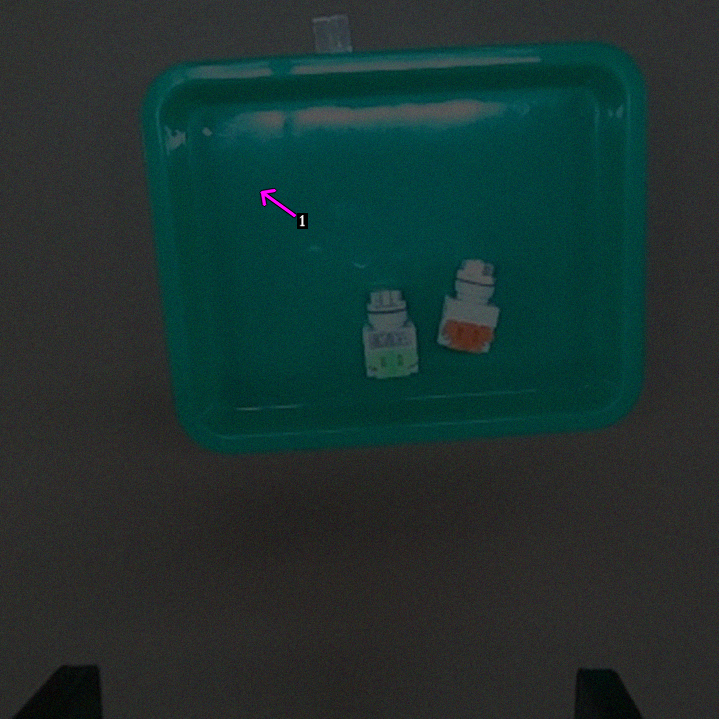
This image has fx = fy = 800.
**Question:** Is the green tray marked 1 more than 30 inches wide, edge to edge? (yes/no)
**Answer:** no

